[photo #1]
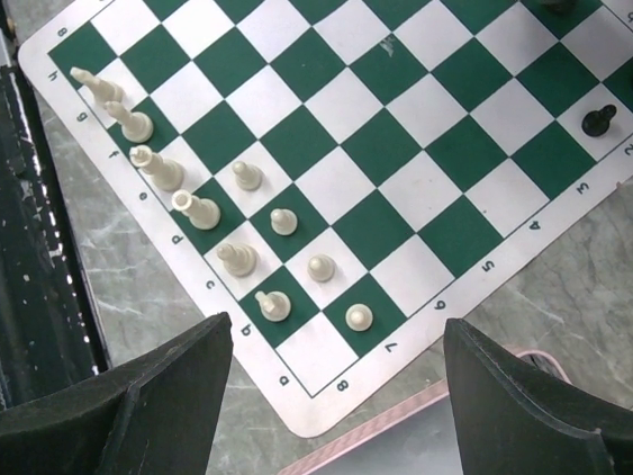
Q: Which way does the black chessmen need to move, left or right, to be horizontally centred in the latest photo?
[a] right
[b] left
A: [b] left
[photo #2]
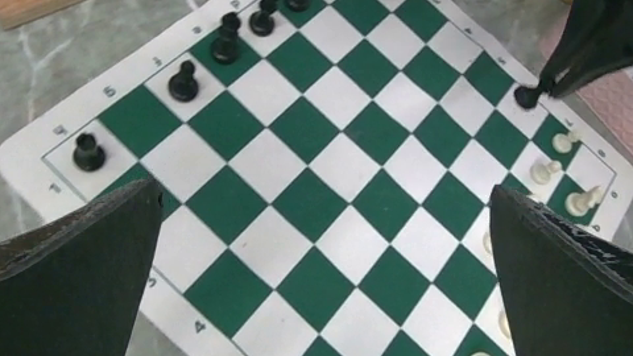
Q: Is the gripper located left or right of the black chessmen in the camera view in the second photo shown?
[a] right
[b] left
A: [a] right
